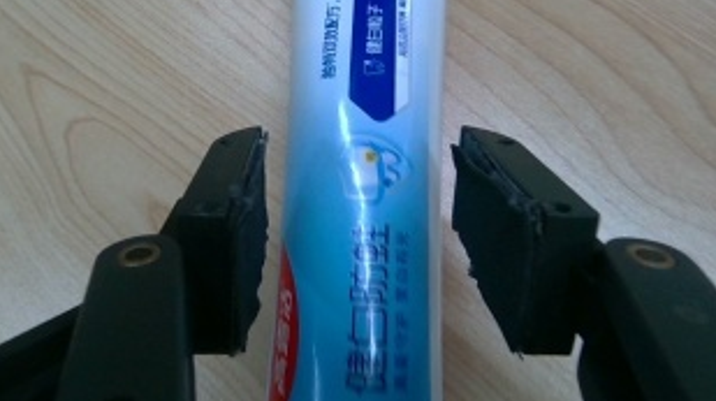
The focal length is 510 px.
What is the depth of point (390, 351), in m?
0.099
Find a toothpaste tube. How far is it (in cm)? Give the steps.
Location: (367, 93)
Edges: (291, 137), (436, 140)
Size in the image = sqrt((436 - 291)^2 + (140 - 137)^2) = 145 px
True size: about 3.5 cm
Distance from the camera = focal length * true size / size in the image = 510 * 3.5 / 145 = 12.3 cm
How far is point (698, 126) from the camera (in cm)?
13.6
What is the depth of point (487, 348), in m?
0.128
